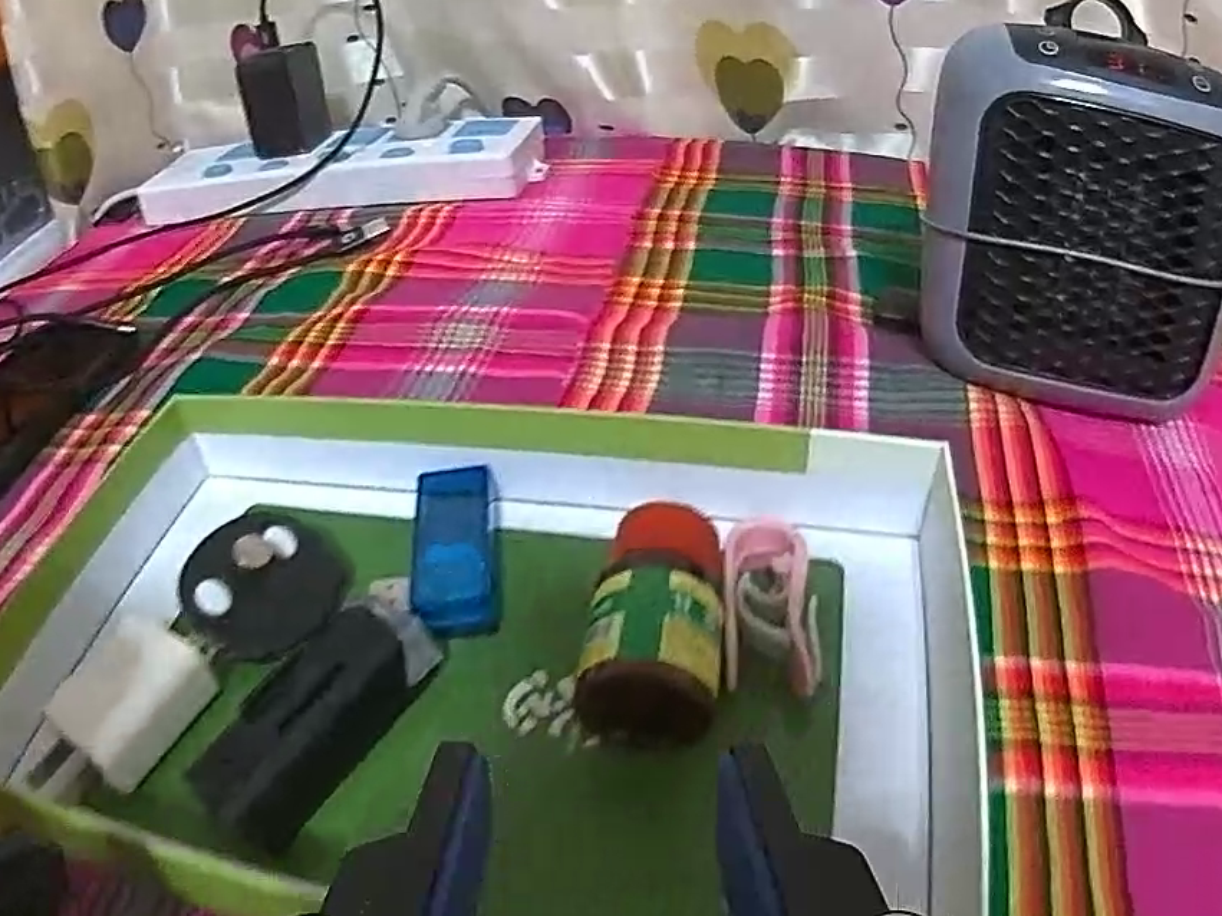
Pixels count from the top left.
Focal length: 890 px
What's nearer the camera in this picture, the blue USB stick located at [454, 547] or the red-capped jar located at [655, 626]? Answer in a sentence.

Of the red-capped jar located at [655, 626] and the blue USB stick located at [454, 547], the one nearer the lens is the red-capped jar.

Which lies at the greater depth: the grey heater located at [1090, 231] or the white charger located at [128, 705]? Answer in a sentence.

Out of the grey heater located at [1090, 231] and the white charger located at [128, 705], the one further from the camera is the grey heater.

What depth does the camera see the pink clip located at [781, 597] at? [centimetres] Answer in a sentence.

Along the camera's viewing axis, the pink clip located at [781, 597] is 21.4 cm out.

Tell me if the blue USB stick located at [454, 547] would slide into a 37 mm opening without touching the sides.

yes

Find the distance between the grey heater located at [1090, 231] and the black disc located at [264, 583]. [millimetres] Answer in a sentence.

The grey heater located at [1090, 231] and the black disc located at [264, 583] are 272 mm apart.

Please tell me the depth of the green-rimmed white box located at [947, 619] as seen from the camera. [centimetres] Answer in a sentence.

From the viewpoint of this photo, the green-rimmed white box located at [947, 619] is 20.0 cm away.

